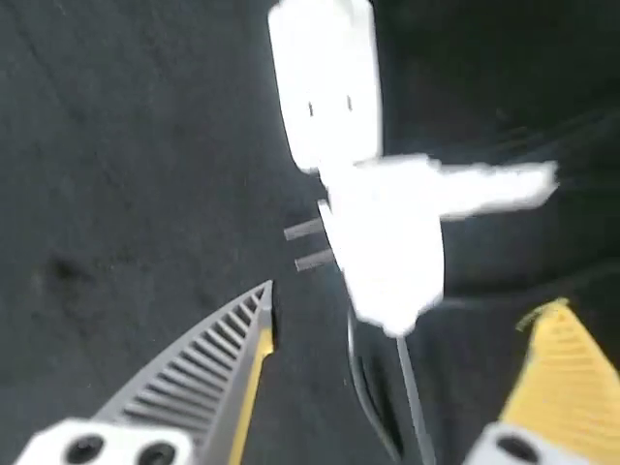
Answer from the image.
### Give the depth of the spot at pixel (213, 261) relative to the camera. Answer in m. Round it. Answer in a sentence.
The distance from the camera to the spot at pixel (213, 261) comes out to 0.19 m.

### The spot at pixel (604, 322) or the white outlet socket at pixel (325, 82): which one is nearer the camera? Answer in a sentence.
For the spot at pixel (604, 322) versus the white outlet socket at pixel (325, 82), closer to the camera is the white outlet socket at pixel (325, 82).

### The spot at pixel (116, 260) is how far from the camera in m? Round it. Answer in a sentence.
In camera coordinates, the spot at pixel (116, 260) has a depth of 0.20 m.

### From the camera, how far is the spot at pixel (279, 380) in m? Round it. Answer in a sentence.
From the viewpoint of this photo, the spot at pixel (279, 380) is 0.21 m away.

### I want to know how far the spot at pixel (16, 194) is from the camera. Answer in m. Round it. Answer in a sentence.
From where the picture was taken, the spot at pixel (16, 194) is about 0.19 m away.

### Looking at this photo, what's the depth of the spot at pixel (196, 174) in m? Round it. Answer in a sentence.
From the lens, the spot at pixel (196, 174) is about 0.18 m away.

